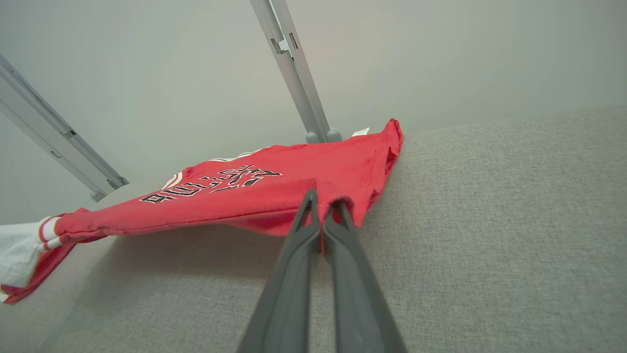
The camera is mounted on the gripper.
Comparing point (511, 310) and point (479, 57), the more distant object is point (479, 57).
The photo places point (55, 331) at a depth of 278 millimeters.
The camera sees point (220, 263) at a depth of 261 millimeters.
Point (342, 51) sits 556 millimeters from the camera.
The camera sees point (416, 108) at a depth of 603 millimeters.
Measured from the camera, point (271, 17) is 552 millimeters away.
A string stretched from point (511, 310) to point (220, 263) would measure 253 millimeters.
